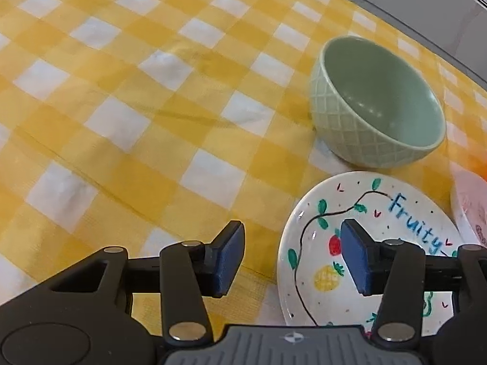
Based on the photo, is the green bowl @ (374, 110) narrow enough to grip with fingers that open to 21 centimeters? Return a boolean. True
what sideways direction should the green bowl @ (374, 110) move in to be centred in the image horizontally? Left
